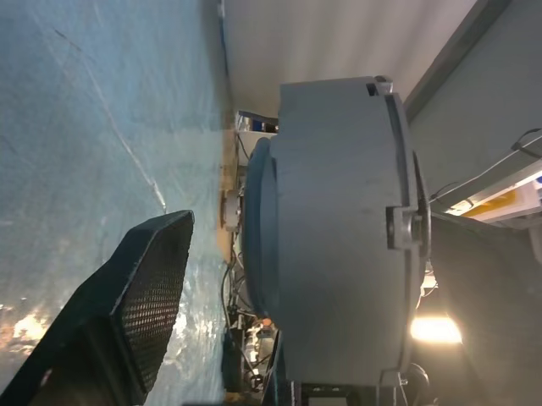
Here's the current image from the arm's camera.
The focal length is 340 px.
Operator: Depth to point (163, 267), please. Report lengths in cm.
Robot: 8.2
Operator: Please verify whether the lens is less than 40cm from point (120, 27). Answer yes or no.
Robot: yes
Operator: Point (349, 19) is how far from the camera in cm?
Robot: 62.3
